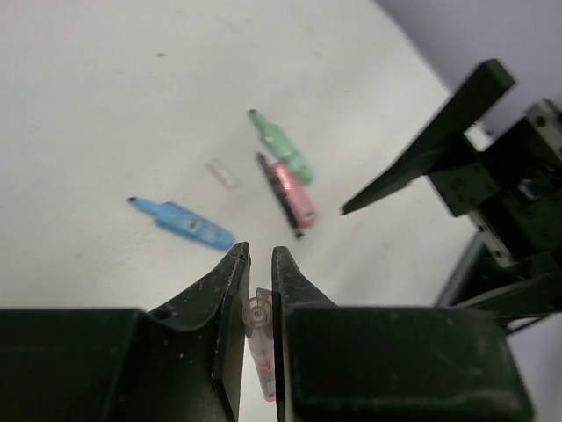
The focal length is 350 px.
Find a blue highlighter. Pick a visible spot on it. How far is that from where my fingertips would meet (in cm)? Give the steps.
Where the fingertips would meet: at (261, 253), depth ≈ 14.9 cm
Blue highlighter: at (176, 219), depth ≈ 35.9 cm
Ahead = object depth - fingertip depth = 35.9 - 14.9 = 21.0 cm
Right of the fingertips ≈ -9.6 cm
Down from the fingertips ≈ -1.1 cm
Total distance = √(ahead² + right² + down²) = √(21.0² + (-9.6)² + (-1.1)²) = 23.1 cm
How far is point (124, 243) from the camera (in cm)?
34.6
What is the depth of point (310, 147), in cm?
46.3
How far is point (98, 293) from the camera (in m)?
0.326
